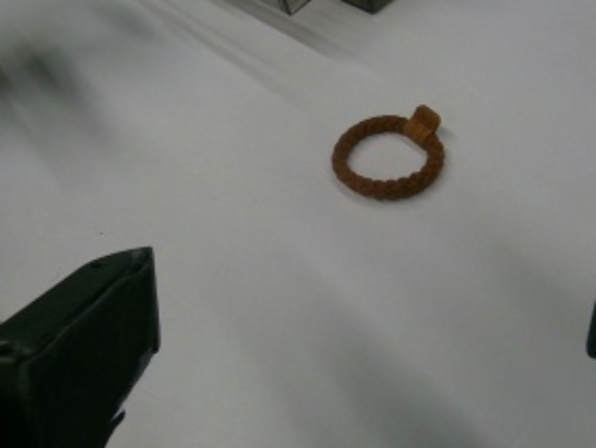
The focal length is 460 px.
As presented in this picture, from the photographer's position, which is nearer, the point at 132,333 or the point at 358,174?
the point at 132,333

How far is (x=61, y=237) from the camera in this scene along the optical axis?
0.834 ft

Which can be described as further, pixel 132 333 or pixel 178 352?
pixel 178 352

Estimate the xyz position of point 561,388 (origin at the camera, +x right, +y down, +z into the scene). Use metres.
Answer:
(0.092, 0.058, 0.153)

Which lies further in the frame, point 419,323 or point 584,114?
point 584,114

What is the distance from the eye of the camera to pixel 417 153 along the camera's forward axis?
0.225 metres

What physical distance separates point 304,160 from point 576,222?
13.2 cm

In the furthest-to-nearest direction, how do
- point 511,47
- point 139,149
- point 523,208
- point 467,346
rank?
point 139,149 → point 511,47 → point 523,208 → point 467,346

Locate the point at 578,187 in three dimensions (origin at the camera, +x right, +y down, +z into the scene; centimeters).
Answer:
(12.3, -1.6, 19.2)

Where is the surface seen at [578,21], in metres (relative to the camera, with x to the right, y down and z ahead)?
(0.158, -0.114, 0.247)

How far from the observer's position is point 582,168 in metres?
0.197

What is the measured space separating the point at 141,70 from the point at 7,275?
0.162m

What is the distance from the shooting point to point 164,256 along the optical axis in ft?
0.755

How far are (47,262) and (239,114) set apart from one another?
0.133 m

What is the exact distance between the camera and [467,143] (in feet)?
0.725

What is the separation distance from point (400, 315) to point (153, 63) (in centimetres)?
25.2

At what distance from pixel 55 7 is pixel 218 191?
0.954ft

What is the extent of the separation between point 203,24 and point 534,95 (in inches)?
9.29

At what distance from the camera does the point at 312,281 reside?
20.1 cm

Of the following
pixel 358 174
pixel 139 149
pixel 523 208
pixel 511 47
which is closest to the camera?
pixel 523 208

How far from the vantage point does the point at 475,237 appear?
19.2cm

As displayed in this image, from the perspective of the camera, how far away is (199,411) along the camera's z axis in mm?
182

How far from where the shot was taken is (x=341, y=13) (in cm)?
30.7
